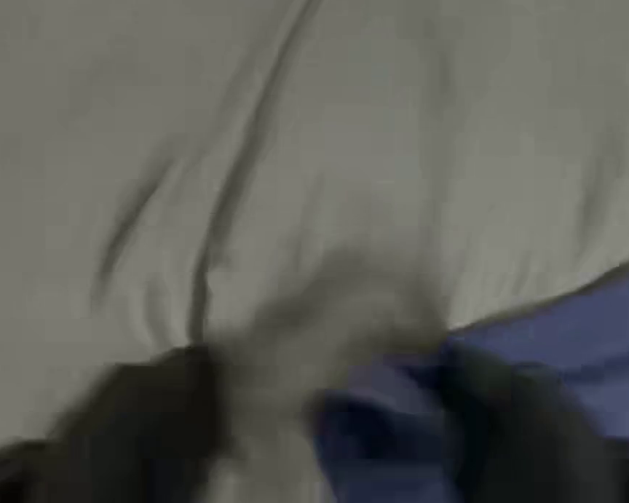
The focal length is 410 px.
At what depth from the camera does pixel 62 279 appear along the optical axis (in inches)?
4.32

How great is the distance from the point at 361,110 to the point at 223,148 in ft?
0.141

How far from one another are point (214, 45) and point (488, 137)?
9.4 centimetres

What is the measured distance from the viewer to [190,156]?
0.116 m

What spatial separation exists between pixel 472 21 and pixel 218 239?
11.4 centimetres

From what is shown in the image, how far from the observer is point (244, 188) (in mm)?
115

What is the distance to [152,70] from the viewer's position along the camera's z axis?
118 millimetres

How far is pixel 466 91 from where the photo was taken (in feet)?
0.395

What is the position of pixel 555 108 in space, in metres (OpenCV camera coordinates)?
(0.083, -0.046, 0.120)

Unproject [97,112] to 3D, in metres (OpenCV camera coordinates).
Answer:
(-0.070, -0.042, 0.116)

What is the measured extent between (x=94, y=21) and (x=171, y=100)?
5.1 cm

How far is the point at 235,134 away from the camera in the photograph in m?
0.117

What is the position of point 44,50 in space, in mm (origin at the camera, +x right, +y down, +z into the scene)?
(-102, -70, 119)

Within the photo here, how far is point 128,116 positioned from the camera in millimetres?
116

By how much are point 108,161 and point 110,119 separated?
14 mm

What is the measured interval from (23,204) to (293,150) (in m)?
0.089

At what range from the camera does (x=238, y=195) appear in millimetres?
115

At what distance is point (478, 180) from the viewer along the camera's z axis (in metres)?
0.118
